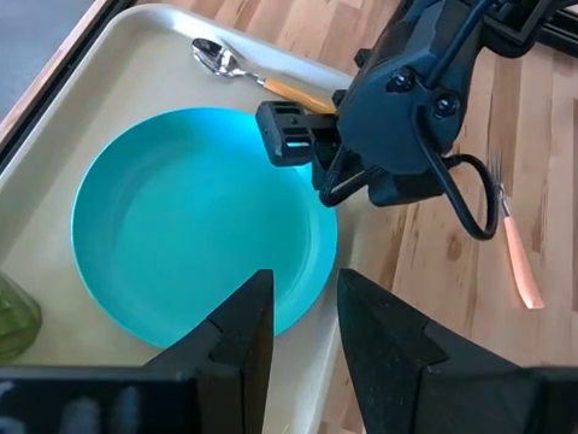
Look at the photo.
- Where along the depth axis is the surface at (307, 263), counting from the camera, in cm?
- I'd say 39.5 centimetres.
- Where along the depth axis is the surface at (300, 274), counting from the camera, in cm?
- I'd say 39.0 centimetres.
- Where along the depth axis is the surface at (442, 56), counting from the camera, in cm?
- I'd say 19.0 centimetres.
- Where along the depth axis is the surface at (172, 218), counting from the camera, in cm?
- I'd say 39.2 centimetres.
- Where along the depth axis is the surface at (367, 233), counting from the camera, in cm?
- I'd say 44.6 centimetres.
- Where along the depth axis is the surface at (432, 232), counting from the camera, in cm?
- I'd say 46.6 centimetres.
